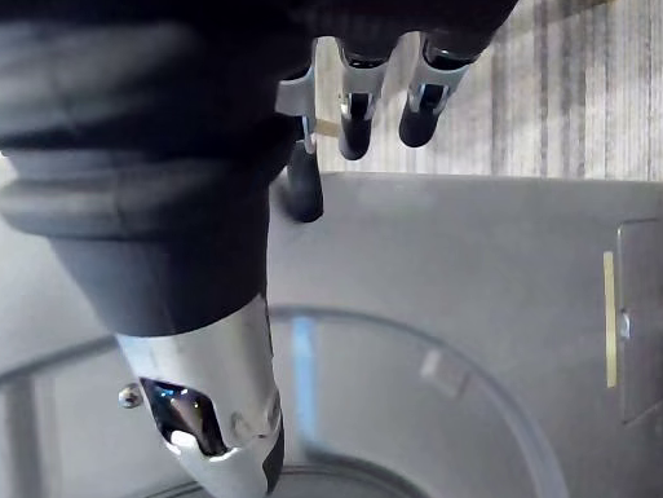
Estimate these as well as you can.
What's the distance to point column 393, row 229 from the camera position? Answer in centimetres. Format: JSON
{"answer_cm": 19.2}

I want to know how far point column 337, row 417 is from point column 493, row 414. Answer in centimetres. Format: JSON
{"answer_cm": 10.9}

Nearer to camera: point column 499, row 58, or point column 427, row 122? Format: JSON
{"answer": "point column 427, row 122"}

point column 608, row 256 or point column 337, row 417 nearer to camera
Format: JSON
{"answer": "point column 337, row 417"}

Estimate the real-world distance between point column 427, row 122 and point column 499, row 58. Answer in centimetres. Format: JSON
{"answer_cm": 55.3}

Which one is less deep in the scene, point column 493, row 414 or point column 374, row 400? Format: JSON
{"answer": "point column 374, row 400"}

